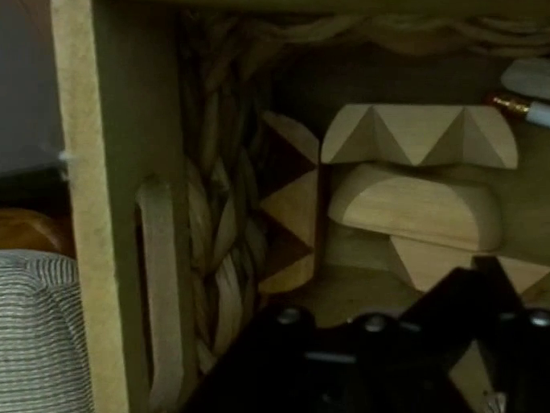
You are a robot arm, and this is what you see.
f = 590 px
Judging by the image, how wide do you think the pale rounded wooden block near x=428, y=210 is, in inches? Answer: 0.9 inches wide.
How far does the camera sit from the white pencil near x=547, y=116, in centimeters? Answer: 21.9 centimeters from the camera.
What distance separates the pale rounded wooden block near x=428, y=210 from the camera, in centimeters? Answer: Around 22.7 centimeters.
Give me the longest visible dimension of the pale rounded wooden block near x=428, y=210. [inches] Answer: I'd say 2.6 inches.
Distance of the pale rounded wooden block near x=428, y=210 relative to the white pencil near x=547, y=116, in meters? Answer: About 0.056 meters, straight-line.
